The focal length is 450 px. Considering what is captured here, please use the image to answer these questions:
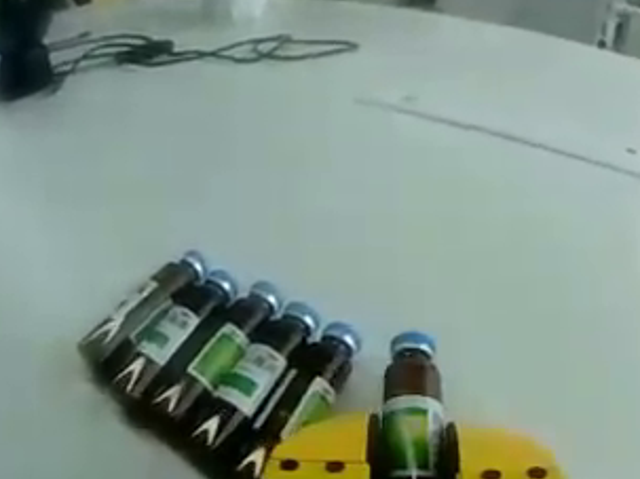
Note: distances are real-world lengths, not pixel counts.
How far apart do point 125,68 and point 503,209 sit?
1.695 ft

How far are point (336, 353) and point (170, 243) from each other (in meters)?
0.122

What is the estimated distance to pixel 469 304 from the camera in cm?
19.0

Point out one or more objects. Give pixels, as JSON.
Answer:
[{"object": "black cable", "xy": [205, 53]}]

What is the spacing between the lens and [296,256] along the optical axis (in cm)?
22.1

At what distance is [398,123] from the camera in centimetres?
35.3

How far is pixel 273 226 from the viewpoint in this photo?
0.242 meters

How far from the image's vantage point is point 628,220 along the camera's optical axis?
235mm

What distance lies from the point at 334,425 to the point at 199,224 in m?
0.167

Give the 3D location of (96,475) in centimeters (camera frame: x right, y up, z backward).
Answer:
(-8.5, -8.3, -12.8)

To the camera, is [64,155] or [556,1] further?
[556,1]

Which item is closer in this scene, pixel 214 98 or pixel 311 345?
pixel 311 345

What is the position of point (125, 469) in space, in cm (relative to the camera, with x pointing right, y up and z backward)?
(-7.3, -8.0, -13.2)

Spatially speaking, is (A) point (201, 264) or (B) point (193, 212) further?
(B) point (193, 212)

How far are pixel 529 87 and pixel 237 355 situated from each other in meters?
0.442

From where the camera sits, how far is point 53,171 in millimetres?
306

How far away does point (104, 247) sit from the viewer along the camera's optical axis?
23.0 cm

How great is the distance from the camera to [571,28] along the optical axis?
1.038m
